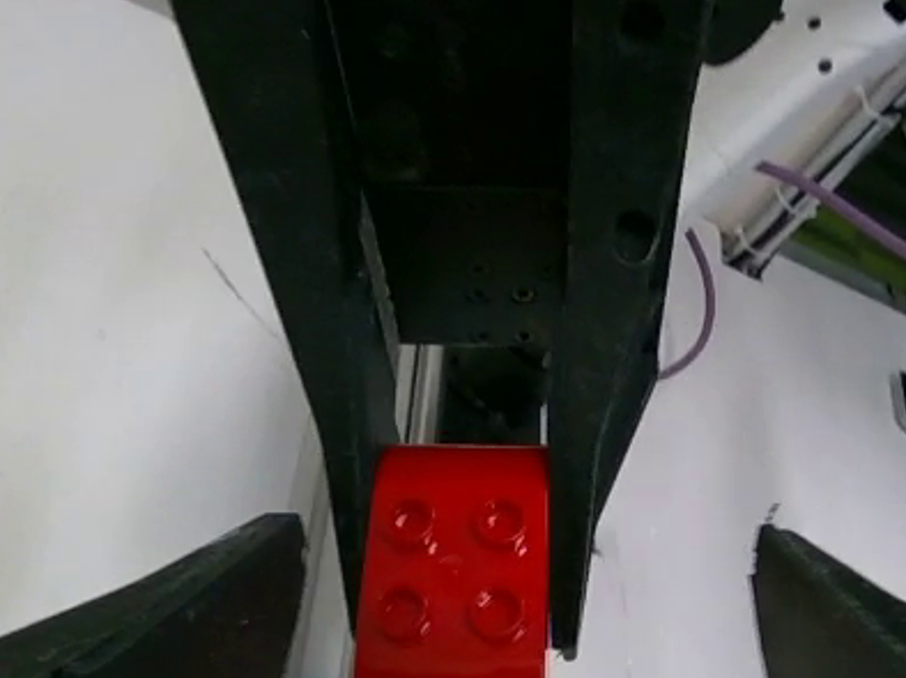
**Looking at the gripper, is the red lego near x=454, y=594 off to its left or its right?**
left

